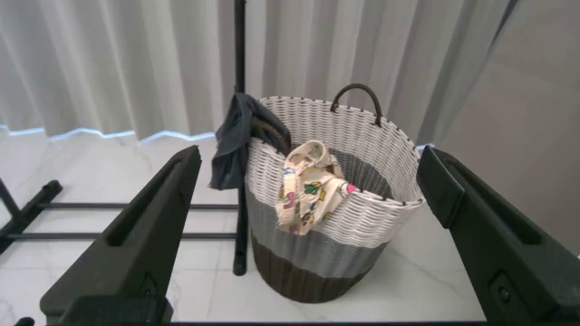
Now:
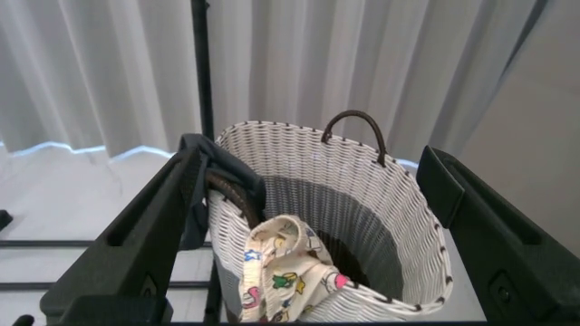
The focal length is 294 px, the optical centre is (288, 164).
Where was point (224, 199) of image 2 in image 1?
[263, 142]
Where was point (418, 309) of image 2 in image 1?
[404, 204]
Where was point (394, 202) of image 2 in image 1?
[389, 154]
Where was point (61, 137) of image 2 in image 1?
[92, 123]
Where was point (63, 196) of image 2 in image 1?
[102, 171]
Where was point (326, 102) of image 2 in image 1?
[329, 92]
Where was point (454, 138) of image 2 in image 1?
[443, 123]
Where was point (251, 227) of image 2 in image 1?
[286, 155]
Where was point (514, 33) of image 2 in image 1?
[491, 29]
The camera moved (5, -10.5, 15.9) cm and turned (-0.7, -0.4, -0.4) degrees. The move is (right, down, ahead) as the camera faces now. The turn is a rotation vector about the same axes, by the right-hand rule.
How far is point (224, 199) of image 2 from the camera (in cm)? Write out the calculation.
Same point in image 1: (263, 142)
Lens distortion: small
Without the rotation = (263, 142) rotated by (0.7, 0.4, 0.4) degrees = (265, 138)
Parallax in y = 138 - 199 = -61 px
Pixels from centre = 138 - 164 = -26 px
Depth = (focal length * move down - pixels from centre * move ahead) / parallax = (294 * (-10.5) - (-26) * 15.9) / (-61) = (-3087 - (-413.4)) / (-61) = -2673.6 / (-61) = 43.8 cm
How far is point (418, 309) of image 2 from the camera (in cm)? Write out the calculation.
Same point in image 1: (404, 204)
Lens distortion: small
Without the rotation = (404, 204) rotated by (0.7, 0.4, 0.4) degrees = (406, 201)
Parallax in y = 201 - 309 = -108 px
Pixels from centre = 201 - 164 = 37 px
Depth = (focal length * move down - pixels from centre * move ahead) / parallax = (294 * (-10.5) - 37 * 15.9) / (-108) = (-3087 - 588.3) / (-108) = -3675.3 / (-108) = 34.0 cm
